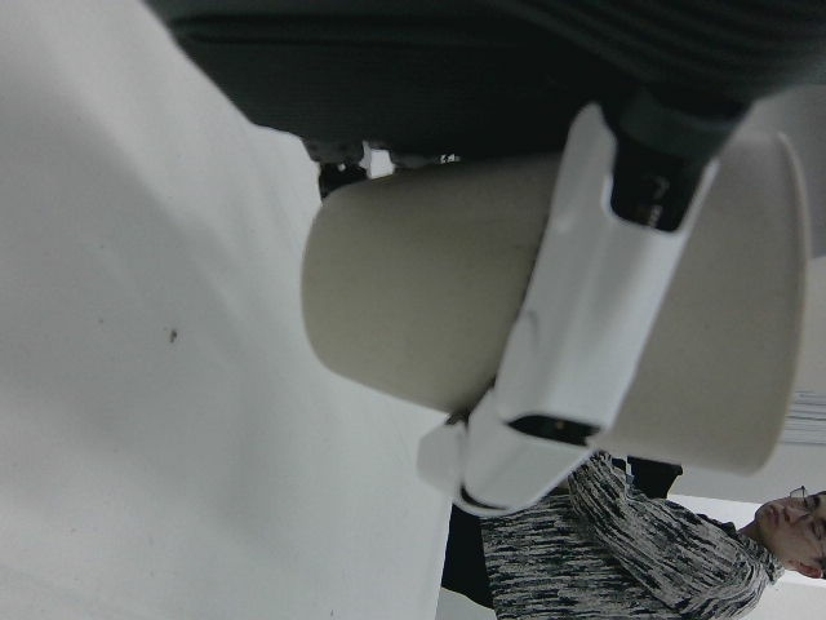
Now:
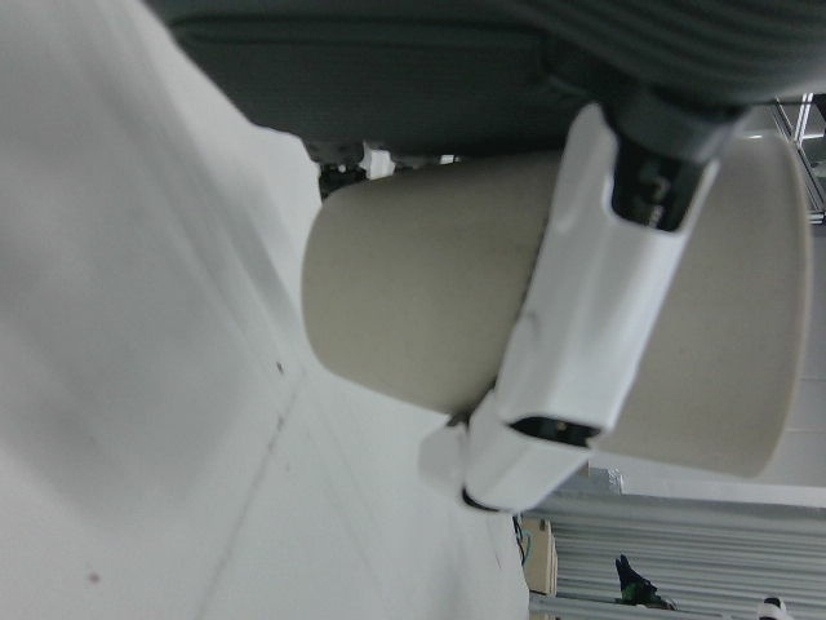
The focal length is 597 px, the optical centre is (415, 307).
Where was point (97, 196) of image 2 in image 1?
out of view
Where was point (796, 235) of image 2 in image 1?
moved
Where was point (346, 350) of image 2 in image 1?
moved
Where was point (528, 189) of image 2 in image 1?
moved
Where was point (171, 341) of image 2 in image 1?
out of view
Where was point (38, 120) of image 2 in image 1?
out of view
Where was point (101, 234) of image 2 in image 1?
out of view
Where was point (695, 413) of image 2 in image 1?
moved
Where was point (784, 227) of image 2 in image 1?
moved
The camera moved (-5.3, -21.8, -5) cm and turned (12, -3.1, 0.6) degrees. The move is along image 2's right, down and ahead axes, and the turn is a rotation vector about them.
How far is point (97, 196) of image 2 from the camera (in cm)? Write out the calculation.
Match in image 1: out of view, so can't triangulate
Estimated depth ≈ 20.7 cm
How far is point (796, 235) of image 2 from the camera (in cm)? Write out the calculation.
Match in image 1: it moved, so can't triangulate
Estimated depth ≈ 9.4 cm
